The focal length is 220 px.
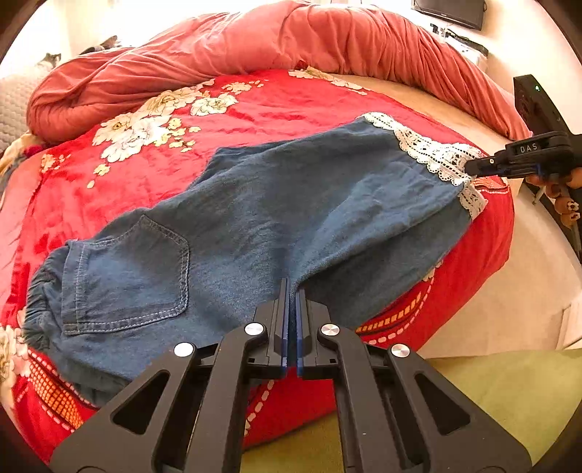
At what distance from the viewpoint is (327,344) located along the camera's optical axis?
0.236ft

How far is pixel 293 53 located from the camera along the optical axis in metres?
0.547

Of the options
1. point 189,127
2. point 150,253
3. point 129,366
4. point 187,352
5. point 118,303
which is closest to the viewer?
point 187,352

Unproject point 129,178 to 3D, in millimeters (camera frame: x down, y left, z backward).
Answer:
(-76, 227, -249)

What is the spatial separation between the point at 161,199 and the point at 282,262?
0.535 feet

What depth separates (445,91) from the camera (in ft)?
1.709

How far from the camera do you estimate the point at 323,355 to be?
68mm

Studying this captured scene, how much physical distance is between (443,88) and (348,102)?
0.485 m

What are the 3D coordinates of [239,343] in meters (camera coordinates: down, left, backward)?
(0.038, 0.017, -0.068)

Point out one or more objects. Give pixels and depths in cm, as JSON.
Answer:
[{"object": "back pocket", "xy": [127, 276], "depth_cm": 14.0}, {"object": "red flowered blanket", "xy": [254, 112], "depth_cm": 36.3}, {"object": "rolled coral duvet", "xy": [291, 47], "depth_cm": 53.8}]

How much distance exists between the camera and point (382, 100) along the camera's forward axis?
41.4cm

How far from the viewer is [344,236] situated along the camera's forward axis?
0.507ft

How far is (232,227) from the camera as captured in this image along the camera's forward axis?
168 millimetres

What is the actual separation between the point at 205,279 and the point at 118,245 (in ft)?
0.326

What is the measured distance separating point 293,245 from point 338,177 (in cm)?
9.2

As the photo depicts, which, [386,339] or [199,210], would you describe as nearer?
[386,339]

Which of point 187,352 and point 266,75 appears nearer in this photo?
point 187,352

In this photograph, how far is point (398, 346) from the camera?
0.064m
